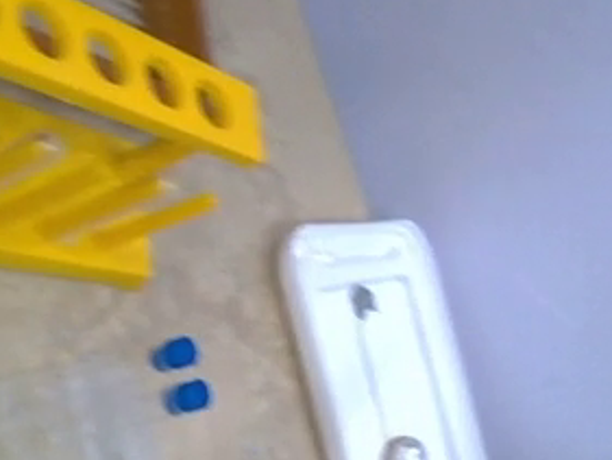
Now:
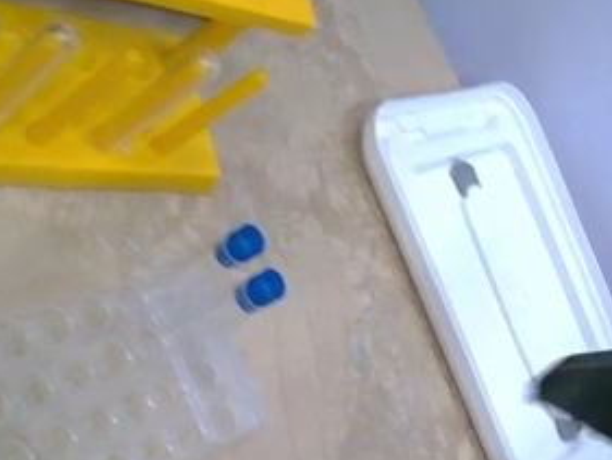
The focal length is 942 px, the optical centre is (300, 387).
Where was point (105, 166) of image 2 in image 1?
[50, 255]
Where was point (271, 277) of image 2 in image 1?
[198, 388]
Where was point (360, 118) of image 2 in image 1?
[278, 235]
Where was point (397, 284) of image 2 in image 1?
[293, 394]
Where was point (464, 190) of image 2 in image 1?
[362, 313]
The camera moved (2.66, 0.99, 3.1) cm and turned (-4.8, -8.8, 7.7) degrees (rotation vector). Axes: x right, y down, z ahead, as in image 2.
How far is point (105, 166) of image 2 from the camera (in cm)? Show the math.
Match in image 1: (50, 255)
Lens distortion: small
Corrected for the turn = (50, 255) rotated by (4.8, 8.8, -7.7) degrees = (177, 203)
Parallax in x = 177 - 105 = 72 px
Pixels from centre = 177 - 300 = -123 px
Depth = (focal length · move right - pixels from centre · move ahead) / parallax = (942 · 2.66 - (-123) · 3.1) / 72 = (2505.72 - (-381.3)) / 72 = 2887.02 / 72 = 40.1 cm
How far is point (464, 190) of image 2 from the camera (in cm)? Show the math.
Match in image 1: (362, 313)
Lens distortion: small
Corrected for the turn = (362, 313) rotated by (4.8, 8.8, -7.7) degrees = (495, 213)
Parallax in x = 495 - 464 = 31 px
Pixels from centre = 495 - 300 = 195 px
Depth = (focal length · move right - pixels from centre · move ahead) / parallax = (942 · 2.66 - 195 · 3.1) / 31 = (2505.72 - 604.5) / 31 = 1901.22 / 31 = 61.3 cm
